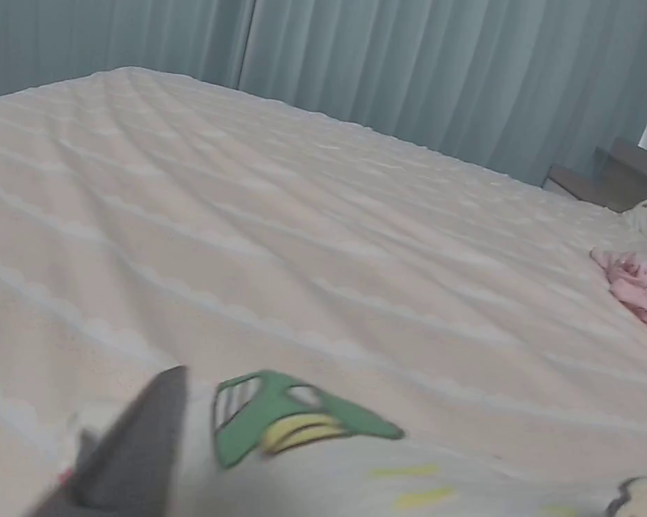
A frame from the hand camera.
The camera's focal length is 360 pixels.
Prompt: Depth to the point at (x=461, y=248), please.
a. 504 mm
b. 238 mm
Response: a

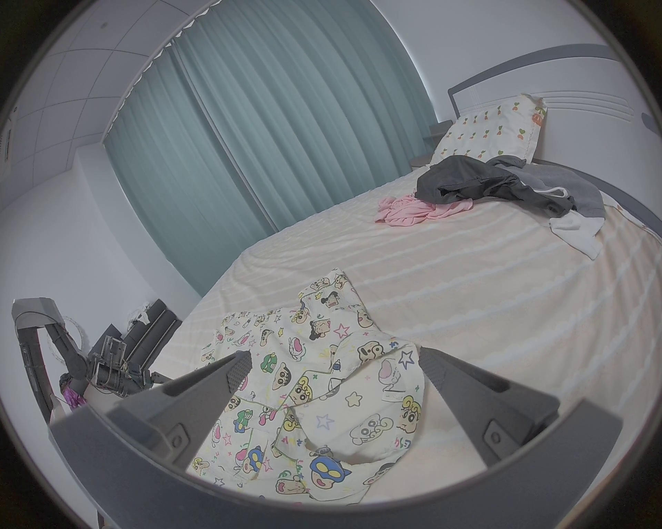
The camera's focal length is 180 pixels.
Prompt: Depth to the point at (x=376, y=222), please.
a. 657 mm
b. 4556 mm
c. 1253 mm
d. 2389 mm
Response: a

